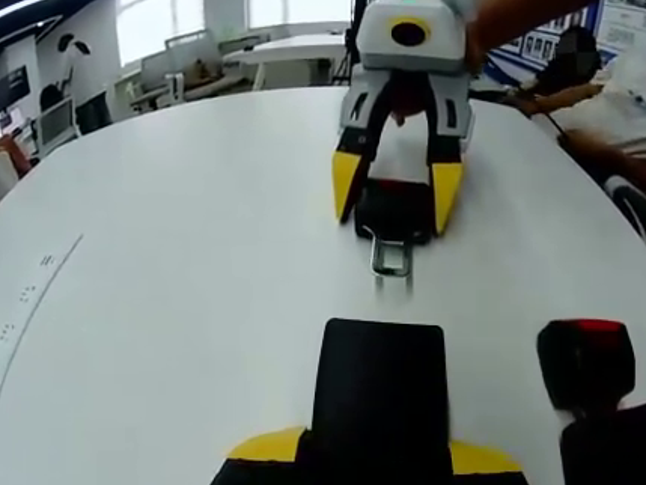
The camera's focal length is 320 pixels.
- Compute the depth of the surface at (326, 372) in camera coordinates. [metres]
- 0.107 metres, roughly.
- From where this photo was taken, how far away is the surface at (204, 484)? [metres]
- The camera is 0.095 metres from the surface at (204, 484).
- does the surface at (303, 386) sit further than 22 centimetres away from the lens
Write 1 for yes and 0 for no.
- 0
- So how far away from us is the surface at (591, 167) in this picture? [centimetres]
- Estimated at 65.4 centimetres.
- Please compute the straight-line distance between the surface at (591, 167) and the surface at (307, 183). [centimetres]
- About 86.4 centimetres.
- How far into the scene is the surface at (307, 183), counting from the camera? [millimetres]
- Estimated at 266 millimetres.
